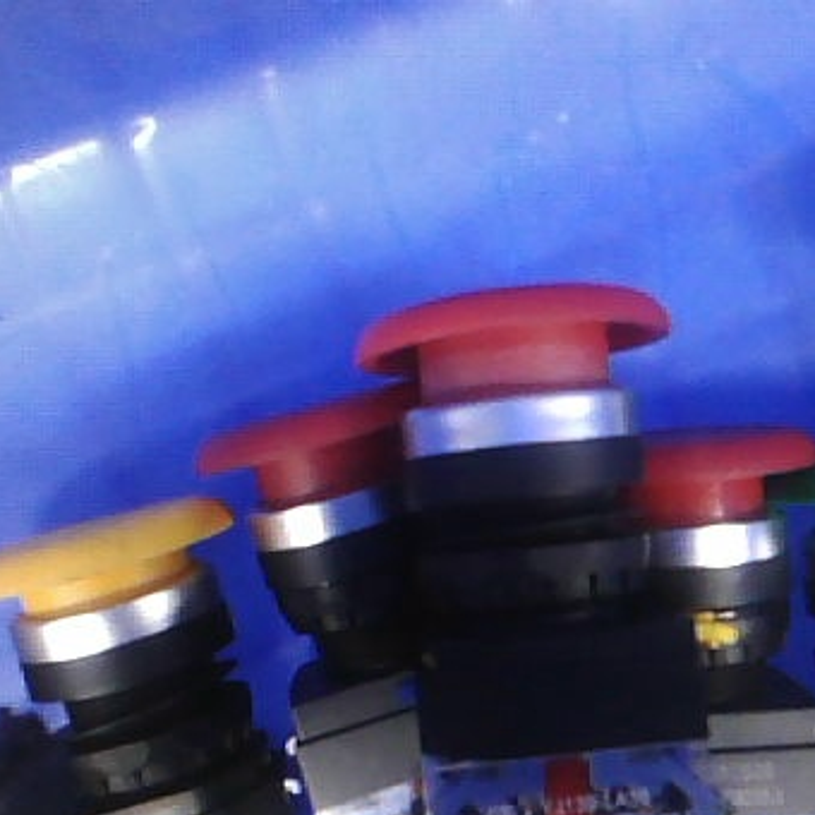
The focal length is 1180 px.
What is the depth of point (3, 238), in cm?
17.6
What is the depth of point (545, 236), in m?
0.18
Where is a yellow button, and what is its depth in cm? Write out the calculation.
Position in the image: (92, 564)
Edge pixels: (84, 522), (108, 605)
Size in pixels = sqrt((108 - 84)^2 + (605 - 522)^2) = 86 px
Actual size: about 1.1 cm
Depth = focal length * actual size / size in pixels = 1180 * 1.1 / 86 = 15.1 cm
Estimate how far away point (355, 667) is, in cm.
15.8
